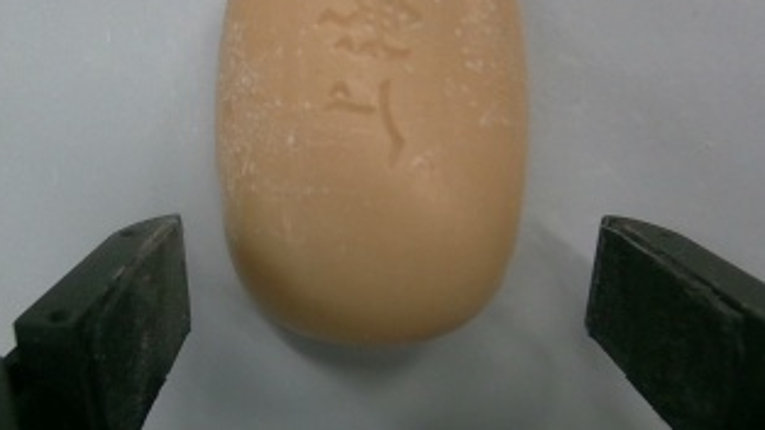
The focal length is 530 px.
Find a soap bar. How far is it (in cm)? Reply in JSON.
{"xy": [375, 76], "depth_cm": 8.9}
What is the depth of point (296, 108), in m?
0.090
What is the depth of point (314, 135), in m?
0.089
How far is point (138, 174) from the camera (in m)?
0.120
